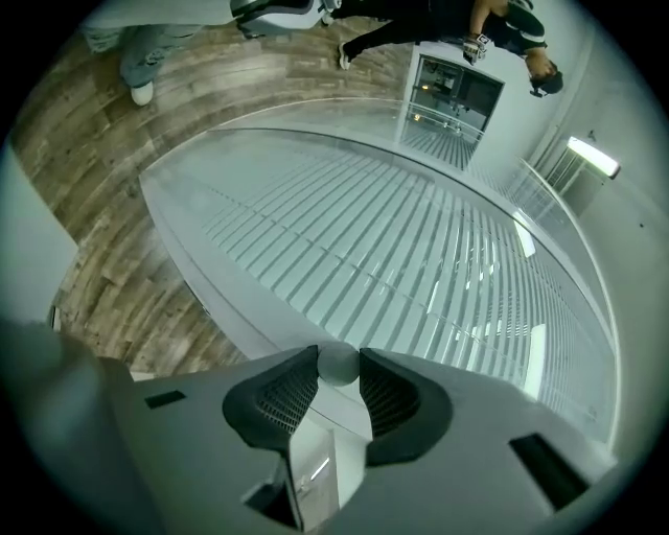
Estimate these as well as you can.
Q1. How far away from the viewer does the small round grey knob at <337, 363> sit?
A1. About 10.3 cm

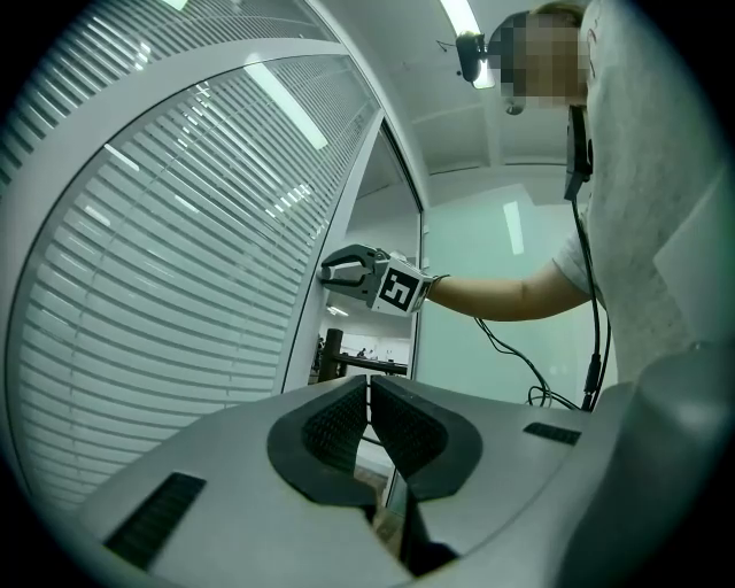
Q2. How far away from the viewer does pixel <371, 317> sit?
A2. About 366.7 cm

